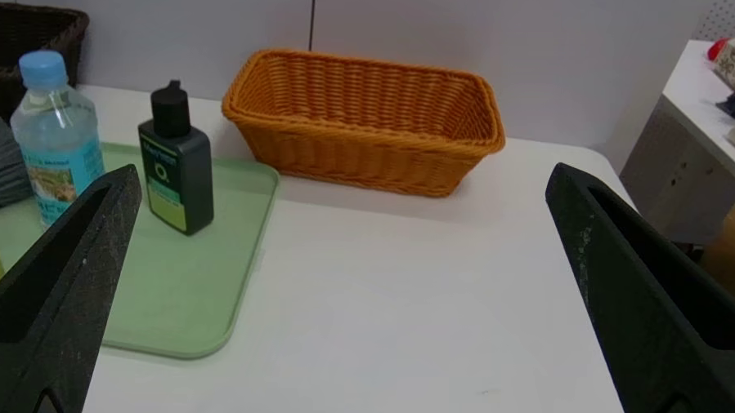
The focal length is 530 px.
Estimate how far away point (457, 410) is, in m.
0.382
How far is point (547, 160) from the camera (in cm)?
67.0
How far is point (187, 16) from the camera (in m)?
0.686
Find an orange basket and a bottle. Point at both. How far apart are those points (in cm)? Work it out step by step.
Orange basket: at (369, 148), depth ~ 54.5 cm
Bottle: at (53, 122), depth ~ 42.0 cm
Offset in the image plane ~ 26.8 cm
Depth offset = 54.5 - 42.0 = 12.5 cm
Total distance = sqrt(offset in the image plane**2 + depth offset**2) = sqrt(26.8**2 + 12.5**2) = 29.6 cm
